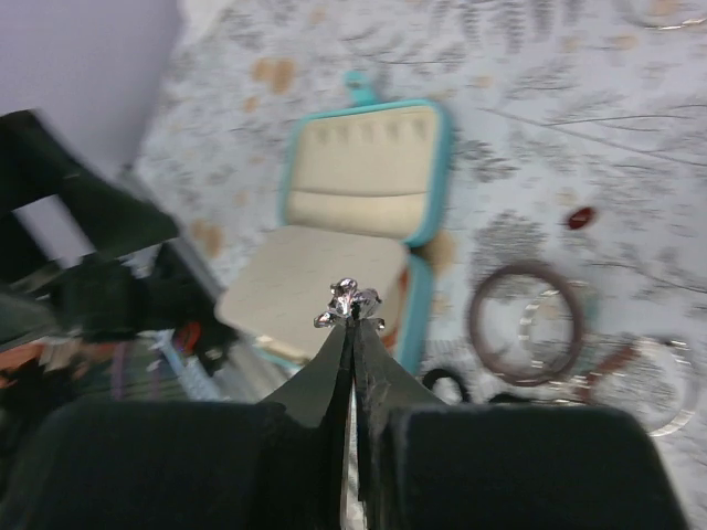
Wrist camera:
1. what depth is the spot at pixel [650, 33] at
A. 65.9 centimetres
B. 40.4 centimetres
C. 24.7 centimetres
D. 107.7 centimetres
C. 24.7 centimetres
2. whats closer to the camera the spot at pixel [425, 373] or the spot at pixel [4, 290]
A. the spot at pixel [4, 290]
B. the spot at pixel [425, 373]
A. the spot at pixel [4, 290]
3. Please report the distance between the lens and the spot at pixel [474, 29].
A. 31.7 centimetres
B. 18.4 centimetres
A. 31.7 centimetres
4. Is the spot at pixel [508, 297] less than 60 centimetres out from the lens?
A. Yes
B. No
A. Yes
